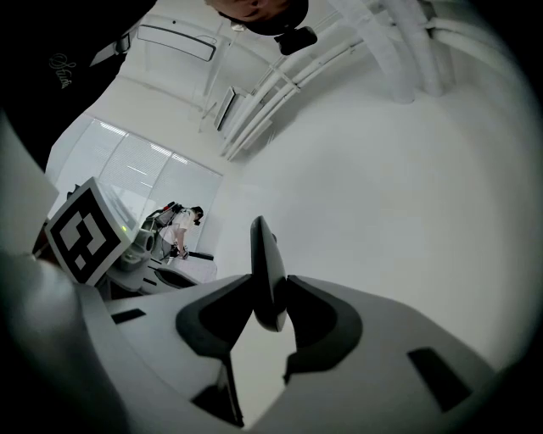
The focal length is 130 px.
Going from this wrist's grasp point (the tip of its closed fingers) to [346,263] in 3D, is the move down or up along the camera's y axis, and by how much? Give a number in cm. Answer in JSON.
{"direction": "down", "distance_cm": 15.0}

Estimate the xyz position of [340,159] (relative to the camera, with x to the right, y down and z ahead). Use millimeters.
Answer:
(395, -310, 660)

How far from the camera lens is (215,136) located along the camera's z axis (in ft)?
7.871

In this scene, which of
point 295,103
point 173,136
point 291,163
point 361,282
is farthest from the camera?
point 173,136

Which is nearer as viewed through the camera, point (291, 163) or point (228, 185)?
point (291, 163)

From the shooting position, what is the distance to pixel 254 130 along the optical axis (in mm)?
1736

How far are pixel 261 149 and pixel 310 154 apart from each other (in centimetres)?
133.1

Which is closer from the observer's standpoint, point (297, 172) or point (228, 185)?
point (297, 172)

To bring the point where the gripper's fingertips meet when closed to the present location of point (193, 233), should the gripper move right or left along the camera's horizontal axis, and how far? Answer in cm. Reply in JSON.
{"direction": "left", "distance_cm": 136.5}

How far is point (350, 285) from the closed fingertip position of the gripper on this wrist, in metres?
0.484

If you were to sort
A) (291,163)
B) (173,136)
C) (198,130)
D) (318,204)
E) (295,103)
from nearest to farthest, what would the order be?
(318,204) → (291,163) → (295,103) → (173,136) → (198,130)

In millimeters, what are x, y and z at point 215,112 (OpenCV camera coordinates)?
(-1187, -2123, 2147)

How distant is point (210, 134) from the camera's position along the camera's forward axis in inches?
92.24

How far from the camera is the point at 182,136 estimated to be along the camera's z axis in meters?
1.995

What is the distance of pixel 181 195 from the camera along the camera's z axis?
1962mm

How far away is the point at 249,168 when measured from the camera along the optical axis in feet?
7.079

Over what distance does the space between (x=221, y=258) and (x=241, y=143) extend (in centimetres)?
190.9

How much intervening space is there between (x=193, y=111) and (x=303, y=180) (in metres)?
3.076

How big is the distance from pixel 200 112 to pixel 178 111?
19.24 inches

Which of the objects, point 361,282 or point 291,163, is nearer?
point 361,282

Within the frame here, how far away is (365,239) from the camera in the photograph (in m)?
0.431

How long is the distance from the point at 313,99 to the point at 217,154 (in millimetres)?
2036

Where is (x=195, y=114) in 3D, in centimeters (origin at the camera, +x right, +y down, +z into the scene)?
(-168.4, -215.8, 213.9)

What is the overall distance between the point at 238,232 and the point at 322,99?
5.845ft

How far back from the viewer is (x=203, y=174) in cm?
222.6

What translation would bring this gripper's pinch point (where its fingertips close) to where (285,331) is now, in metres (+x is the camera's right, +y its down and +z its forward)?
(0.067, 0.492, 0.353)

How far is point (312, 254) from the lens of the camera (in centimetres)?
60.2
